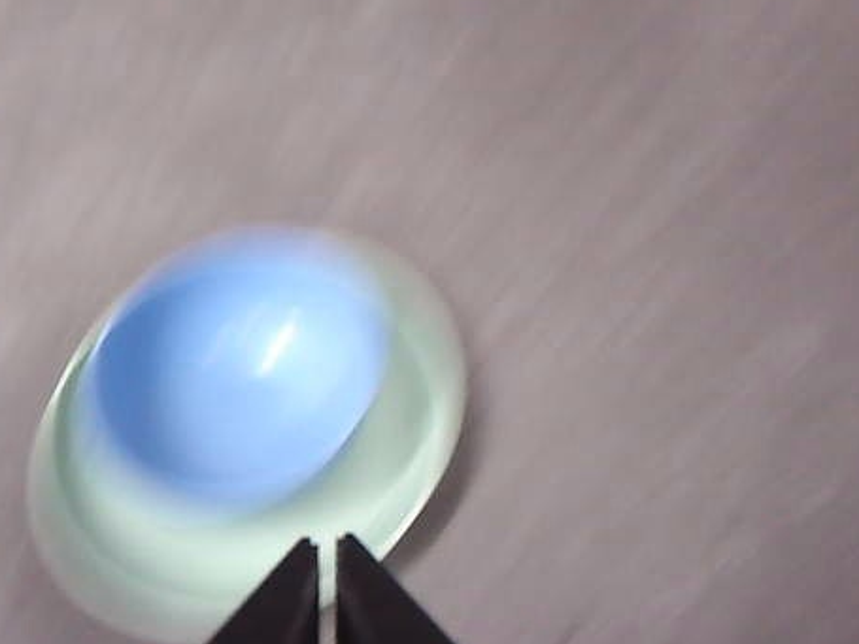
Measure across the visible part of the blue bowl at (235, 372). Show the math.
Actual size: about 12.5 cm
Opposite edges: (138, 287), (350, 435)
Apparent size = sqrt((350 - 138)^2 + (435 - 287)^2) = 259 px
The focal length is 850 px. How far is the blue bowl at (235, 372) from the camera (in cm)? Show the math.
Depth = focal length * actual size / apparent size = 850 * 12.5 / 259 = 41.0 cm
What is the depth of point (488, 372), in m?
0.430
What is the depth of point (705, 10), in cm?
57.1
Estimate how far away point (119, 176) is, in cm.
55.3
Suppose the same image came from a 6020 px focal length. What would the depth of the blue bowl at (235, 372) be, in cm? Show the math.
Depth = focal length * actual size / apparent size = 6020 * 12.5 / 259 = 290.5 cm
